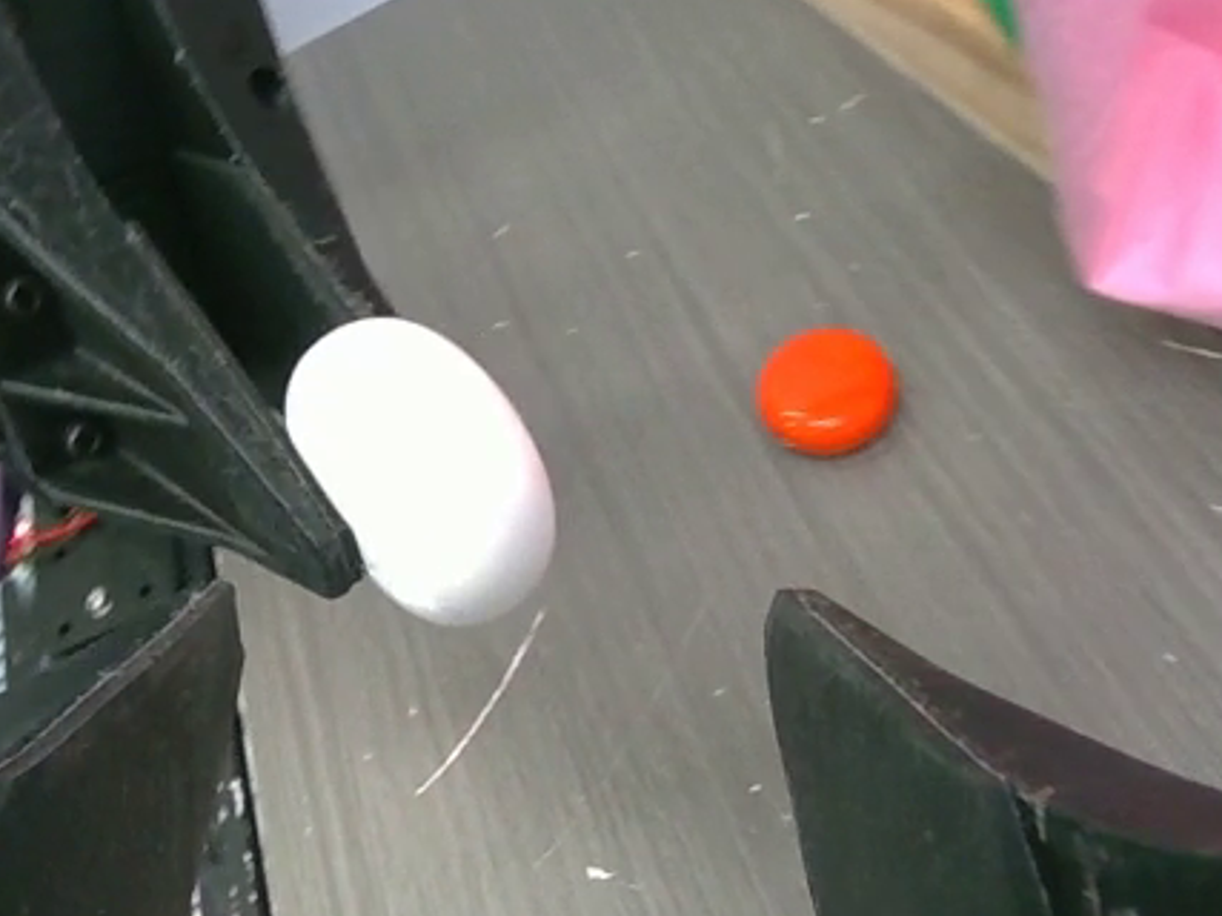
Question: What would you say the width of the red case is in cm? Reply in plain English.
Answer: The span of the red case from edge to edge is 5.0 cm.

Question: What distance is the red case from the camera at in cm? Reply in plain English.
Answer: The camera depth at the red case is 40.1 cm.

